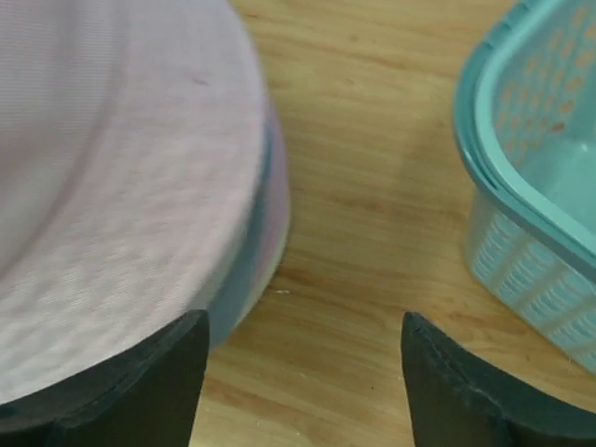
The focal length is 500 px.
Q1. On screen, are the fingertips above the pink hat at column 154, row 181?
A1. No.

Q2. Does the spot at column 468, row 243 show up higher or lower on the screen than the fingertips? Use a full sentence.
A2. The spot at column 468, row 243 is higher in the photo.

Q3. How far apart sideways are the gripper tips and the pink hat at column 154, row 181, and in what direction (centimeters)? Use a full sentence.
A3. The TCP must translate sideways to align with the pink hat at column 154, row 181, by 5.0 centimeters to the left.

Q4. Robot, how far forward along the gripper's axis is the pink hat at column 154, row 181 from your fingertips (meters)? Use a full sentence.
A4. The approach depth from the fingertips to the pink hat at column 154, row 181 is about 0.045 meters.

